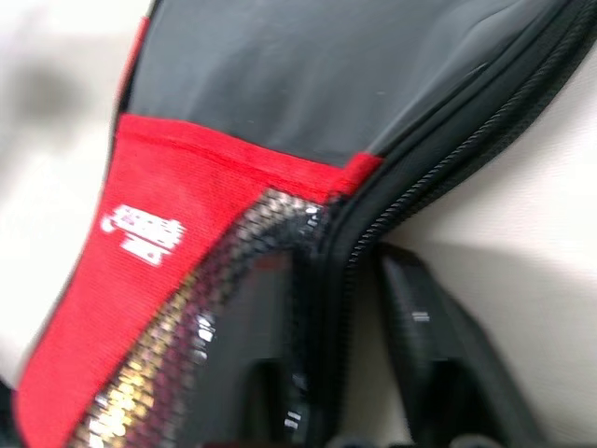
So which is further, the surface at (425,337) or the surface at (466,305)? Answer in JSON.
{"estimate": "surface at (466,305)"}
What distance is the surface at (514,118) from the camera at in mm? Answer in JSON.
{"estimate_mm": 80}
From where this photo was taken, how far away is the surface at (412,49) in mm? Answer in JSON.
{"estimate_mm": 99}
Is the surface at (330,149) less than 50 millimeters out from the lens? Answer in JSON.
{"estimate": false}
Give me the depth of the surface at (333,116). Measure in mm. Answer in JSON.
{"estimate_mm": 108}
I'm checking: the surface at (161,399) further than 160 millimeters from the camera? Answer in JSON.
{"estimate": false}
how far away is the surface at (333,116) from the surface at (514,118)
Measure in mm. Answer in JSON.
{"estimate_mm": 47}
